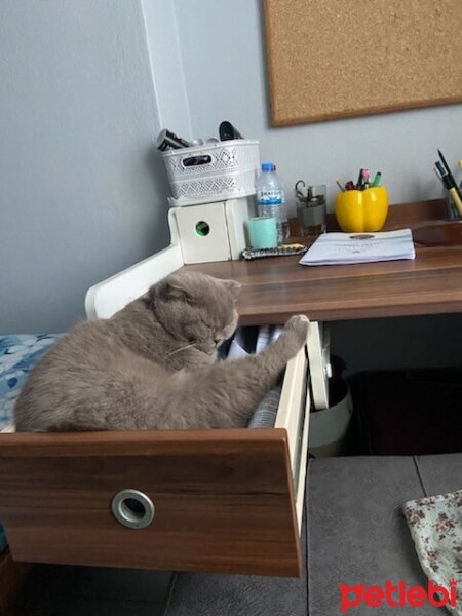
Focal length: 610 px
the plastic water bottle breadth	8 cm
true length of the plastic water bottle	21 cm
